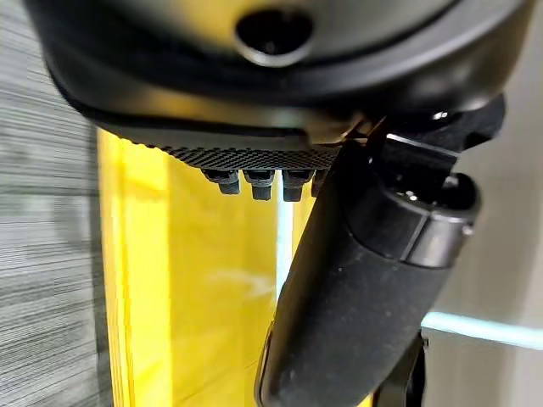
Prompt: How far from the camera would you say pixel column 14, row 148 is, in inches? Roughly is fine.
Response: 18 inches.

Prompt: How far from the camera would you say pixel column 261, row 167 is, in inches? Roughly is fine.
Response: 4 inches.

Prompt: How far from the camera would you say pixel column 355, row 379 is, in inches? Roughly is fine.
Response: 4 inches.

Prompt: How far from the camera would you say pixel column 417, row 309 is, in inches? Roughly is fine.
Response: 3 inches.

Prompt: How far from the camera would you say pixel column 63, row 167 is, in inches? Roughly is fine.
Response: 20 inches.

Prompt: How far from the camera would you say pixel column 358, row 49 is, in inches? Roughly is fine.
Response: 2 inches.

